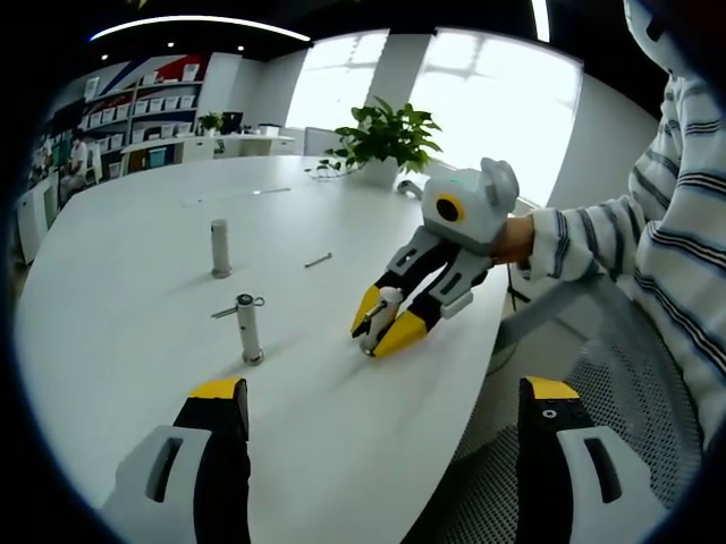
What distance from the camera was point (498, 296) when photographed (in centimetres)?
38.5

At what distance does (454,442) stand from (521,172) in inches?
97.97

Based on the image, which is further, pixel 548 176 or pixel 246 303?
pixel 548 176

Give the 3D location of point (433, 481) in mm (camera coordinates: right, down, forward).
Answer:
(39, 145, 123)

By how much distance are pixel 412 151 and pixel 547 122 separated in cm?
194.9

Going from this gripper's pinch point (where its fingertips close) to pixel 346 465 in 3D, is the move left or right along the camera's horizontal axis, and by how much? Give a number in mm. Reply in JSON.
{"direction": "left", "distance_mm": 25}

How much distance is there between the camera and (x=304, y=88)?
2969 mm

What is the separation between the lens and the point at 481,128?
194.8 cm

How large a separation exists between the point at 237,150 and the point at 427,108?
341.4cm

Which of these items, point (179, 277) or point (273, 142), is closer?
point (179, 277)

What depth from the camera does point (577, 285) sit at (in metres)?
0.228

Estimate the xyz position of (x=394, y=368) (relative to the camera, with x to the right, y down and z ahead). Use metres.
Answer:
(0.014, 0.082, 0.207)

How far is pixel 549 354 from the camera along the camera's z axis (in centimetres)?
153.5

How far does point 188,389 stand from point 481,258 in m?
0.271

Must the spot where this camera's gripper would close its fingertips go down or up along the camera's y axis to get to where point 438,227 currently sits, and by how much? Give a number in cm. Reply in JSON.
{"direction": "up", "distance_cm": 10.6}

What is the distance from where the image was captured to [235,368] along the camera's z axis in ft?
0.516

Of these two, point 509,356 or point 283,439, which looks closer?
point 283,439

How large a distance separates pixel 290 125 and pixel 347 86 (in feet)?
4.365

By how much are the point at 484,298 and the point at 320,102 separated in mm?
3894

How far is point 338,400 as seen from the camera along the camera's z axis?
0.544 ft

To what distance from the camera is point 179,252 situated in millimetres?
245

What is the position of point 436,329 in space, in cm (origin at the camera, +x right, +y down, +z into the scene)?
(6.6, 6.0, 27.0)

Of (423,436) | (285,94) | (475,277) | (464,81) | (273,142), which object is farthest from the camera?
(285,94)

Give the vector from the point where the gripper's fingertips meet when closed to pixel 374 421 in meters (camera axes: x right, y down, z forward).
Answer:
(-0.007, 0.049, 0.043)

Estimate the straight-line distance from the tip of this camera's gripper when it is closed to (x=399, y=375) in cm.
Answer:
9.2

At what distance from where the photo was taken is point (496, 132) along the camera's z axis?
1878mm

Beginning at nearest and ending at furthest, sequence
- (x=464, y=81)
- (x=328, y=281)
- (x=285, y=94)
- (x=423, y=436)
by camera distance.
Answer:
(x=423, y=436)
(x=328, y=281)
(x=464, y=81)
(x=285, y=94)
